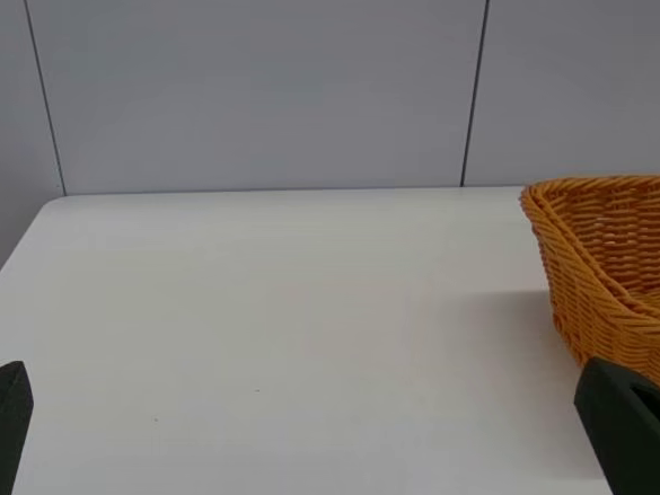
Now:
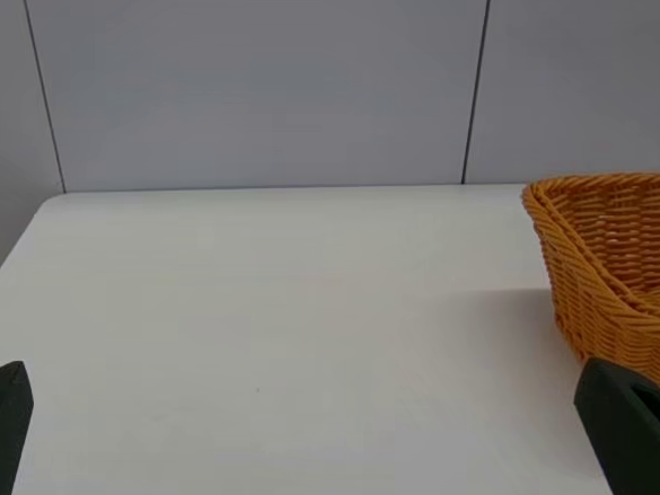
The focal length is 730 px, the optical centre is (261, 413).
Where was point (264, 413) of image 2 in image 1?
[263, 414]
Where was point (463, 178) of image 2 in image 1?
[462, 181]
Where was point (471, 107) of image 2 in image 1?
[469, 110]
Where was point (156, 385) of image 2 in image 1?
[155, 386]
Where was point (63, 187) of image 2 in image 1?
[64, 190]
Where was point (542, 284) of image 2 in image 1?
[540, 286]
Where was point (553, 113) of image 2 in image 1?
[551, 115]
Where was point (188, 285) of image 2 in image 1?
[188, 287]
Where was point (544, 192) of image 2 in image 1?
[542, 194]
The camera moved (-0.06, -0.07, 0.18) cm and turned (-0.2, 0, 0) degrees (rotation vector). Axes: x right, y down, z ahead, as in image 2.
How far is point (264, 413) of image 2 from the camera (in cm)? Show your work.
Match in image 1: (263, 414)
Lens distortion: small
Corrected for the turn = (263, 414) rotated by (0.2, 0, 0) degrees = (263, 411)
Disparity in y = 411 - 413 = -2 px, too small to triangulate
Estimated depth ≈ 45.3 cm
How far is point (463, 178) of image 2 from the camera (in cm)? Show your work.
Match in image 1: (462, 181)
Lens distortion: small
Corrected for the turn = (462, 181) rotated by (0.2, 0, 0) degrees = (462, 178)
Disparity in x = 462 - 463 = -1 px, too small to triangulate
Estimated depth ≈ 70.5 cm
